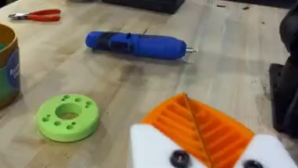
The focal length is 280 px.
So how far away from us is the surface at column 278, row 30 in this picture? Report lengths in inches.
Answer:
Approx. 30 inches.
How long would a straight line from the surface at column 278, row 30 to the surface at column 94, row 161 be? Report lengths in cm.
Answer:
Approx. 61 centimeters.
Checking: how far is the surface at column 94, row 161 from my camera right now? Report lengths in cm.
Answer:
Approx. 35 centimeters.
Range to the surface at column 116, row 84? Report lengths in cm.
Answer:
Approx. 50 centimeters.
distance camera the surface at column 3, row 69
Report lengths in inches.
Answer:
Approx. 15 inches.
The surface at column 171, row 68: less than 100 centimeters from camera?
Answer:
Yep.
